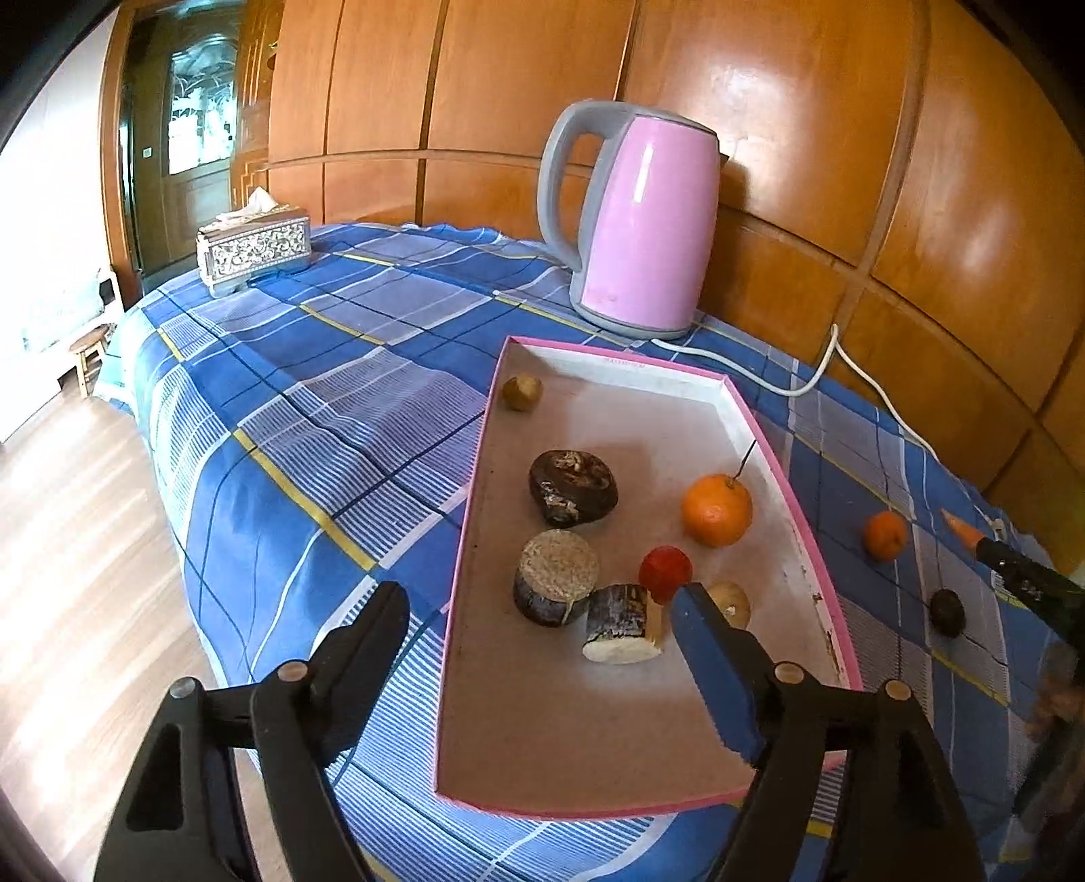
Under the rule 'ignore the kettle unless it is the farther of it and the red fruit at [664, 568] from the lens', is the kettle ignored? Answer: No.
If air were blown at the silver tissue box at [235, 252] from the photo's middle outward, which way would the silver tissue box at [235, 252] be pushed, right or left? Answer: Left.
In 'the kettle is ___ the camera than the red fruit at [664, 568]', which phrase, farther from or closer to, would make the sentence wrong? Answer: Closer to.
